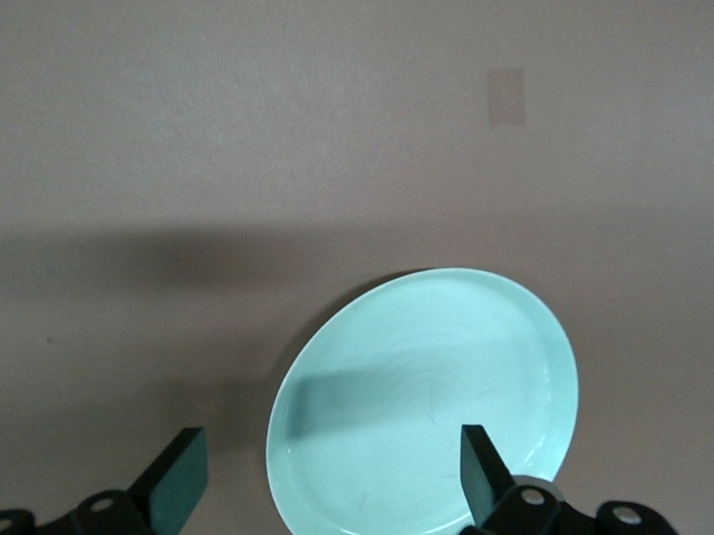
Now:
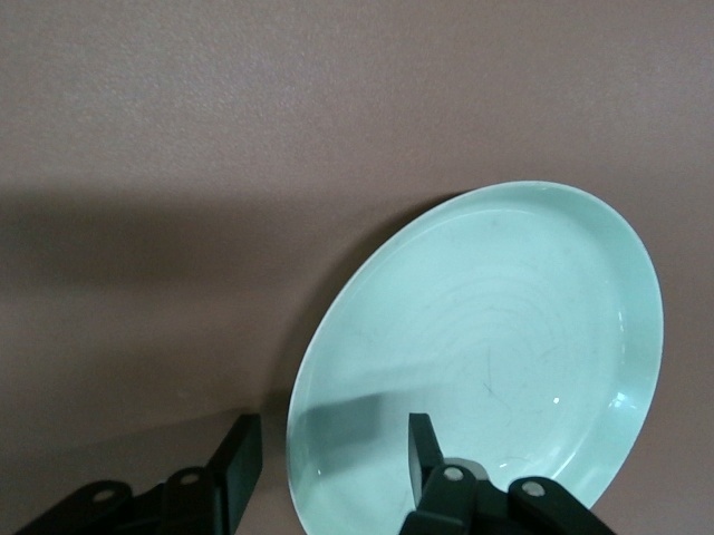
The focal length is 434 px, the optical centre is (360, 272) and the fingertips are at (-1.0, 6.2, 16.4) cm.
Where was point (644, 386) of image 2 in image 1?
[565, 427]
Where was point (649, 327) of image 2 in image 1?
[568, 381]
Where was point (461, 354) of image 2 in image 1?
[407, 390]
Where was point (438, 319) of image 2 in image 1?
[389, 363]
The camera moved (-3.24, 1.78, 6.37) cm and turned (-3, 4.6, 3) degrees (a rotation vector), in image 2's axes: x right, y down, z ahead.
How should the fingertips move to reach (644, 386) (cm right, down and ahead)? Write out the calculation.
In image 1: (565, 427)
Lens distortion: small
With the camera's turn undone = (565, 427) rotated by (3, -4.6, -3) degrees = (528, 388)
Disparity in x = 528 - 644 = -116 px
Pixels from centre = 528 - 360 = 168 px
Depth = (focal length * move right - pixels from centre * move ahead) / disparity = (434 * (-3.24) - 168 * 6.37) / (-116) = (-1406.16 - 1070.16) / (-116) = -2476.32 / (-116) = 21.3 cm
Right of the camera: about 14.1 cm
Down from the camera: about 5.7 cm
From the fingertips = (right, down, depth) - fingertips = (14.1, 5.7, 21.3) - (-1.0, 6.2, 16.4) = (15.1, -0.5, 4.9) cm
Is that point where the fingertips would close? no
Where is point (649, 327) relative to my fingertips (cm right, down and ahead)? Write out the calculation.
In image 1: (568, 381)
Lens distortion: small
With the camera's turn undone = (568, 381) rotated by (3, -4.6, -3) degrees = (529, 344)
Disparity in x = 529 - 649 = -120 px
Pixels from centre = 529 - 360 = 169 px
Depth = (focal length * move right - pixels from centre * move ahead) / disparity = (434 * (-3.24) - 169 * 6.37) / (-120) = (-1406.16 - 1076.53) / (-120) = -2482.69 / (-120) = 20.7 cm
Right of the camera: about 13.9 cm
Down from the camera: about 2.7 cm
From the fingertips = (right, down, depth) - fingertips = (13.9, 2.7, 20.7) - (-1.0, 6.2, 16.4) = (14.9, -3.5, 4.3) cm
Is that point where the fingertips would close? no
